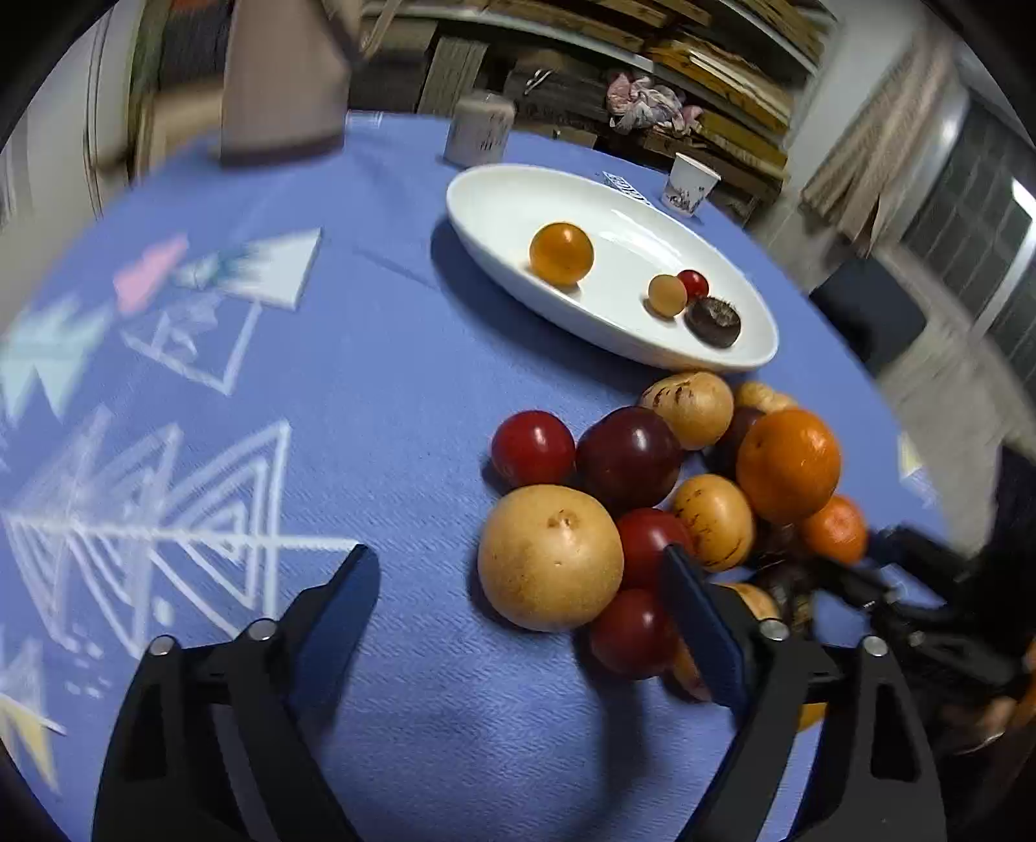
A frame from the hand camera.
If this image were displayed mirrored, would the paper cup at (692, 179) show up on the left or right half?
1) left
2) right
1

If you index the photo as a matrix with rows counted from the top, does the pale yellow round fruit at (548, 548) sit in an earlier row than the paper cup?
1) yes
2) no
2

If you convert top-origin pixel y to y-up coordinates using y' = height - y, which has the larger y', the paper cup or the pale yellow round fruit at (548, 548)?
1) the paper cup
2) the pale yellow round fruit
1

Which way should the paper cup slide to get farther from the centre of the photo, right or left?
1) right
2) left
1

